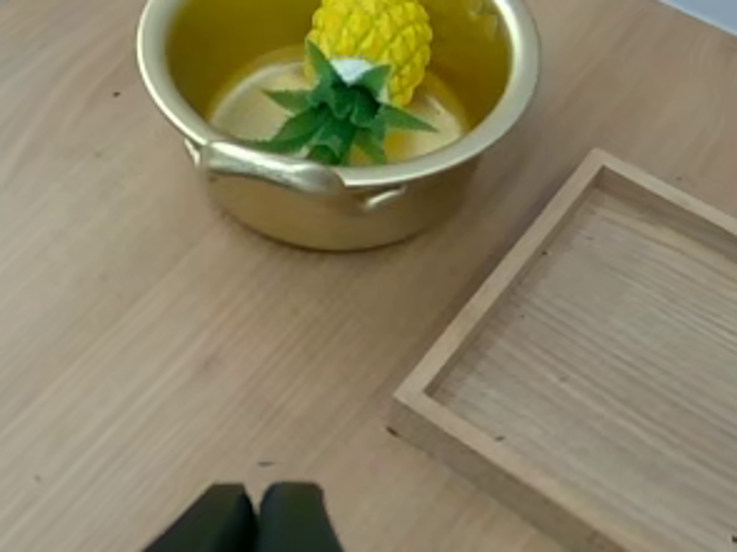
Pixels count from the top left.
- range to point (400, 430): 37.1 cm
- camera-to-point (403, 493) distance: 36.1 cm
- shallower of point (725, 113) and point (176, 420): point (176, 420)
